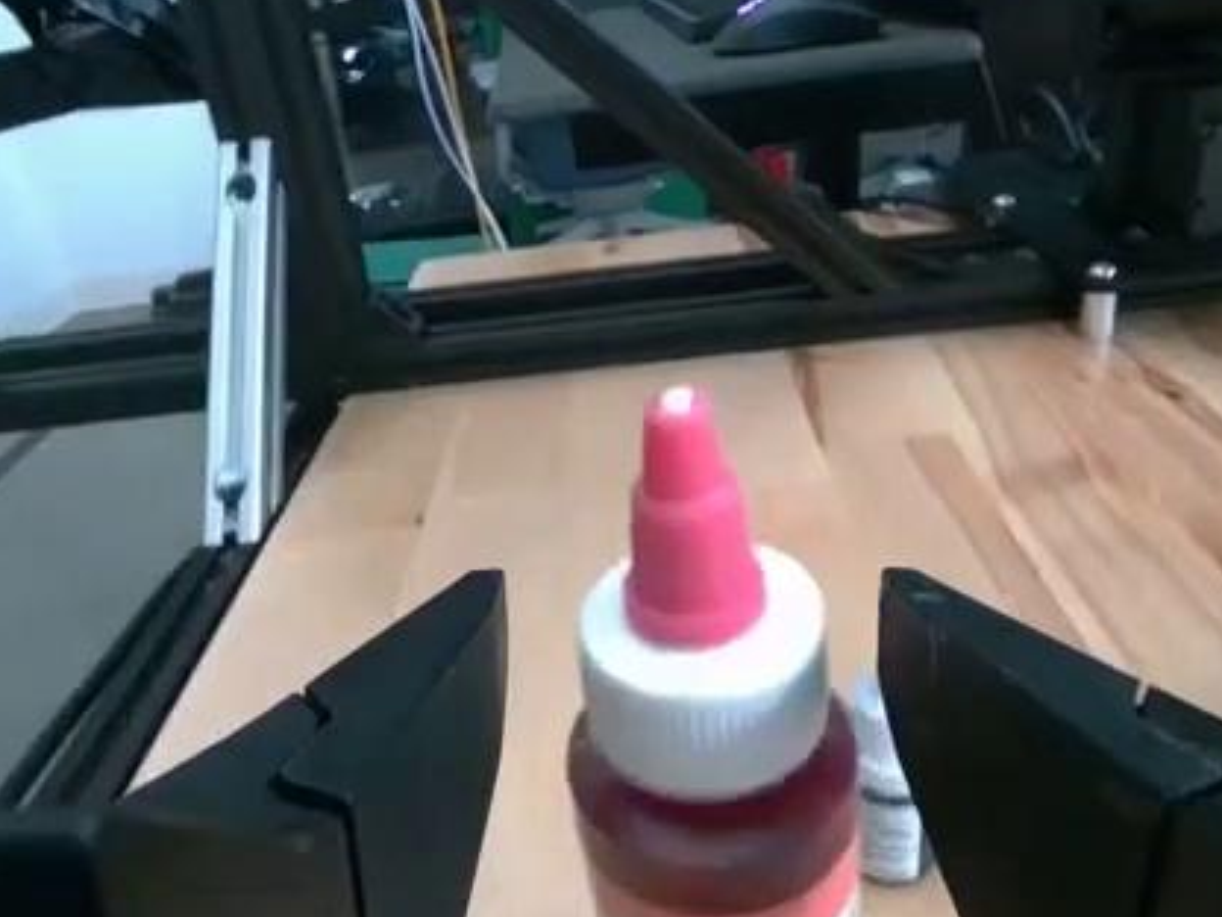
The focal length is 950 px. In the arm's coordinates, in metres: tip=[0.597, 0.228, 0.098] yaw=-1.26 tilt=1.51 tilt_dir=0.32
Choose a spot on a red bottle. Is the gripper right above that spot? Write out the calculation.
Red bottle: pixel (700, 724)
Where the gripper would land: below the picture
Offset right in the picture ≈ -0.002 m
Offset up in the picture ≈ -0.018 m, after correcting for the viewing angle (in raw pixels, the point is above the landing spot)
Picture right, in the arm's axes = (cos(yaw), sin(yaw)) = (cos(-1.26), sin(-1.26)) = (0.306, -0.952)
Picture up, in the arm's axes = (-sin(yaw), cos(yaw)) = (0.952, 0.306)
Move = offset right × picture right + offset up × picture up = -0.002 × (0.306, -0.952) + (-0.018) × (0.952, 0.306) = (-0.018, -0.004) m
New position = tip + move = (0.597, 0.228) + (-0.018, -0.004) = (0.579, 0.224) m
Distance to move = √((-0.018)² + (-0.004)²) = 0.018 m
Lined up (within 0.02 m)? 0.018 < 0.02, so yes
